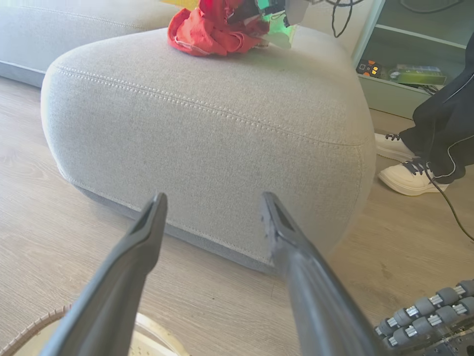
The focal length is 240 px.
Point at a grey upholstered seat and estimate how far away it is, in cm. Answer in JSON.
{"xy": [212, 128], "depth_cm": 32.4}
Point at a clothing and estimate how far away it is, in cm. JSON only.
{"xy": [212, 32], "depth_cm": 37.8}
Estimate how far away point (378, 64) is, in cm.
140.6
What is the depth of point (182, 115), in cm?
33.2
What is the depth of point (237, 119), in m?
0.316
